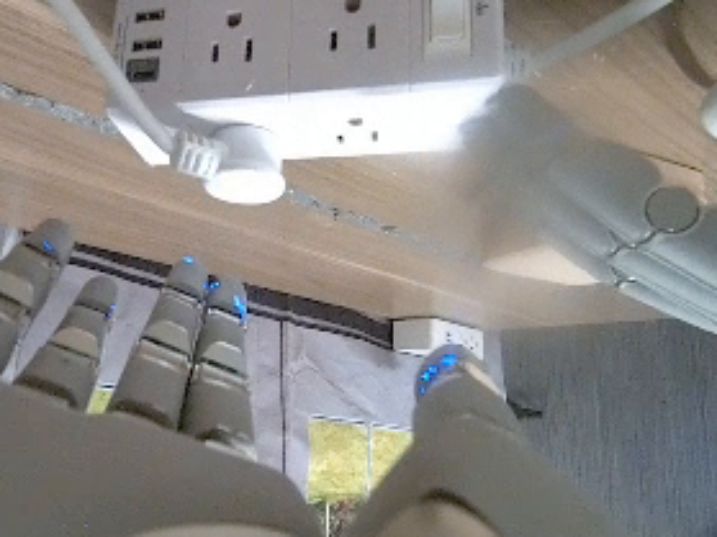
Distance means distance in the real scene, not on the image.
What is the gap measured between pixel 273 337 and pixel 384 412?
8.88 inches

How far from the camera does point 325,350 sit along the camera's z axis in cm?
80.6

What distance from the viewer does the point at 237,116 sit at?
21.4 cm

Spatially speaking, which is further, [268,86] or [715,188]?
[715,188]

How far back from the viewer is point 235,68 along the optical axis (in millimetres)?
208

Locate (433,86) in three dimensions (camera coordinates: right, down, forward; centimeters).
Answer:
(2.2, -5.6, 20.5)

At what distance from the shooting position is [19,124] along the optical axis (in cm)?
31.1

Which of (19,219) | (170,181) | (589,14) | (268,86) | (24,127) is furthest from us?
(19,219)

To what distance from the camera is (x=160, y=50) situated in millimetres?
211

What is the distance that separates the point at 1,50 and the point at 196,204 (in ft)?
0.673

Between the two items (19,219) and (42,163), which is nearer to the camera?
(42,163)

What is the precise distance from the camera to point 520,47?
27.4cm

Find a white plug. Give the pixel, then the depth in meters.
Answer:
[227,163], 0.216 meters

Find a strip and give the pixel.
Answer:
(319, 47)

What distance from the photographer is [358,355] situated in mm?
856

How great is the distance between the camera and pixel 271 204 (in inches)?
17.34

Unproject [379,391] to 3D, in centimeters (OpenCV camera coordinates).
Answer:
(2.2, 16.8, 87.4)

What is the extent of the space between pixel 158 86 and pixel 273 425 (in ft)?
1.862

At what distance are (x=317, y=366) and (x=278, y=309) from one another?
0.095 metres
